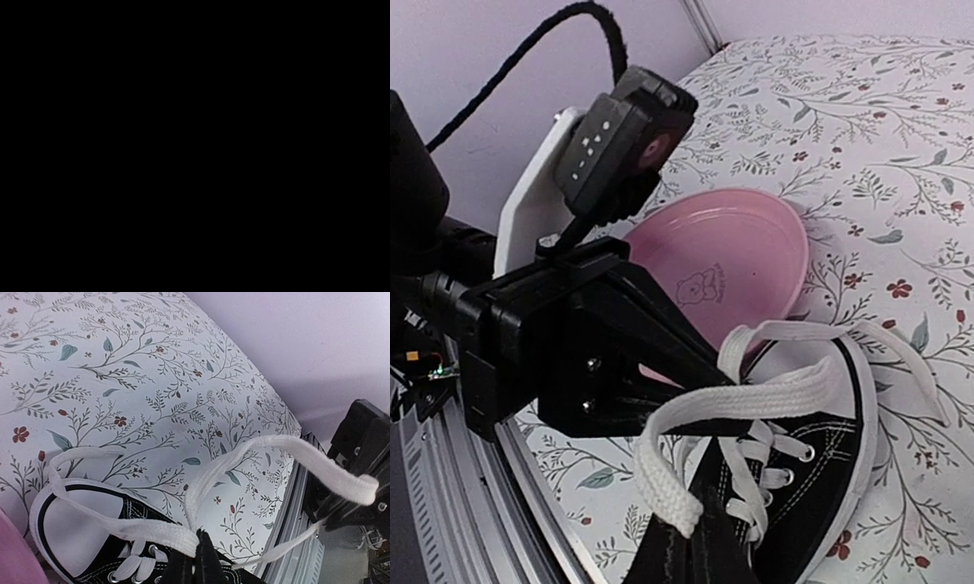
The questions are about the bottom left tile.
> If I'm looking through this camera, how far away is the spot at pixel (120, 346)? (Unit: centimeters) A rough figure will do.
26 centimeters
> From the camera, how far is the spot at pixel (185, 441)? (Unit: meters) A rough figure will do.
0.25 meters
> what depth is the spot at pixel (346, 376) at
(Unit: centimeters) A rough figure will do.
45 centimeters
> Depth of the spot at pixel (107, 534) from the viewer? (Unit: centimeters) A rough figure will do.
12 centimeters
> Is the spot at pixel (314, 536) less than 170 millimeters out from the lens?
no
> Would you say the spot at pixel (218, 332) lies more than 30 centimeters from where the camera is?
yes
